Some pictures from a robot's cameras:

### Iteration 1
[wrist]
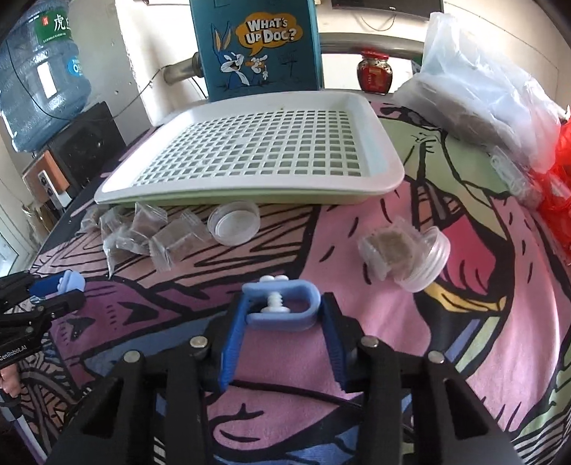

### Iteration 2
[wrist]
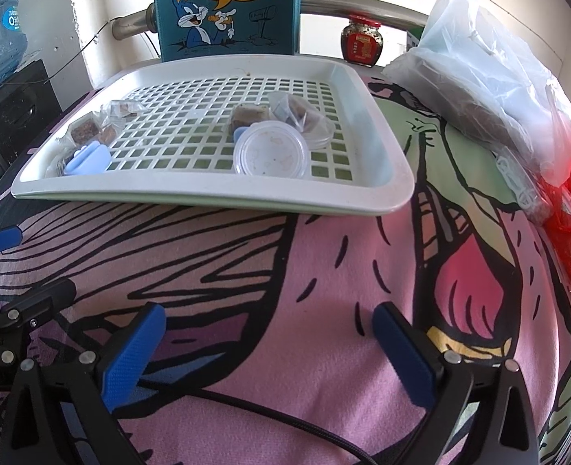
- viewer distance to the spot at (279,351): 10.3cm
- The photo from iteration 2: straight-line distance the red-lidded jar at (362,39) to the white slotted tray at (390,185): 40.7cm
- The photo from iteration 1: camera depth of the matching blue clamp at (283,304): 12.3cm
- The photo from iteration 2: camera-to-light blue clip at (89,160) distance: 14.4cm
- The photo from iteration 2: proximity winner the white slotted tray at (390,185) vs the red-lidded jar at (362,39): the white slotted tray
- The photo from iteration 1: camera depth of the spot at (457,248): 13.5cm
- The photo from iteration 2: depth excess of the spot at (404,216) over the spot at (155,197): 4.1cm
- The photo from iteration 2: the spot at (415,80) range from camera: 26.6cm
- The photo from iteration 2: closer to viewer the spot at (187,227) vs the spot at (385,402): the spot at (385,402)
